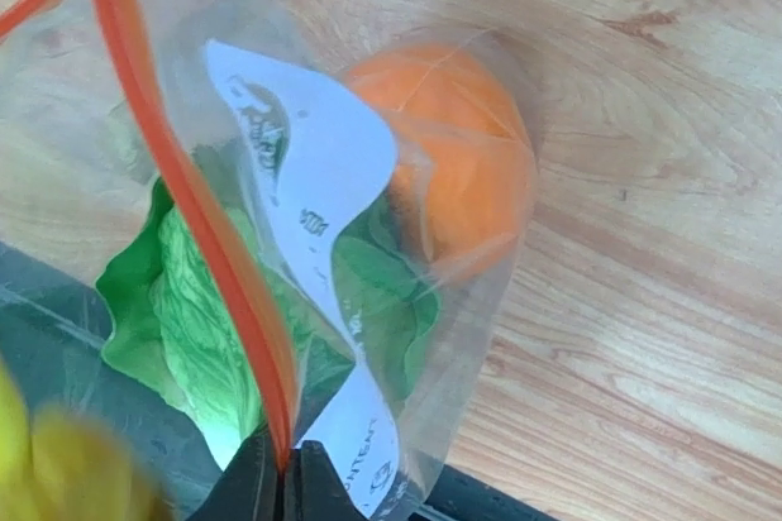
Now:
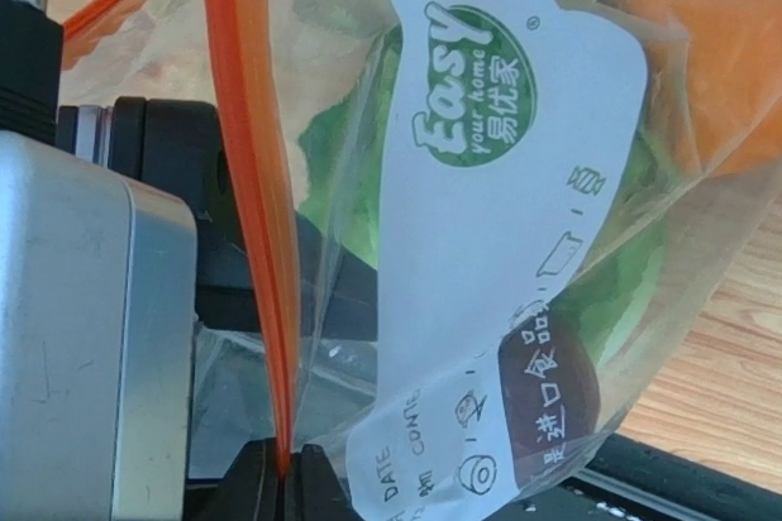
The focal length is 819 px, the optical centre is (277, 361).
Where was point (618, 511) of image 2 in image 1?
out of view
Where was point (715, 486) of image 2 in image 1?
out of view
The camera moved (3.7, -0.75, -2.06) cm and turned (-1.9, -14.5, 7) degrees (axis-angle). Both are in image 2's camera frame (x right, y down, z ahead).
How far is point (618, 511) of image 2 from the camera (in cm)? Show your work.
In image 1: out of view, so can't triangulate
Depth ≈ 39.1 cm
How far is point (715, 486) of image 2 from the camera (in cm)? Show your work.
In image 1: out of view, so can't triangulate
Depth ≈ 36.4 cm
